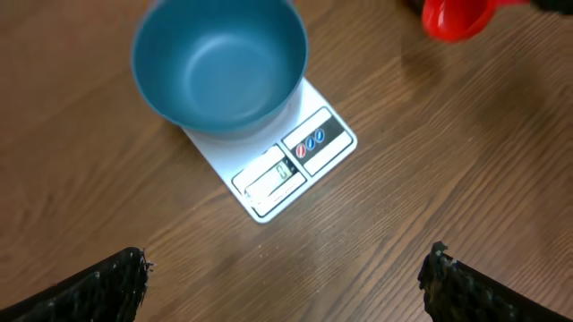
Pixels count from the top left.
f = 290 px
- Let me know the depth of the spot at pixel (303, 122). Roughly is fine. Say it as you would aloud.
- Thirty-four centimetres
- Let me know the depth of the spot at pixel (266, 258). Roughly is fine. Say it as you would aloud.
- Thirty-three centimetres
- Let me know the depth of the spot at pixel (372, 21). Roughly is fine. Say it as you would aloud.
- Forty centimetres
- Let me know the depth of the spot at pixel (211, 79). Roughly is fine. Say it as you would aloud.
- Thirty-four centimetres
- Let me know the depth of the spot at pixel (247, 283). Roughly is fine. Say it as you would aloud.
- Thirty-two centimetres
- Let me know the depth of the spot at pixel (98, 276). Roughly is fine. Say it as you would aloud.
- Seven centimetres
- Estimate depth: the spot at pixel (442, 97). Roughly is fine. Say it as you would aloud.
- Thirty-eight centimetres
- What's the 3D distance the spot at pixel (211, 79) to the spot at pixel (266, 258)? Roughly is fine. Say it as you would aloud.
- Twenty-two centimetres
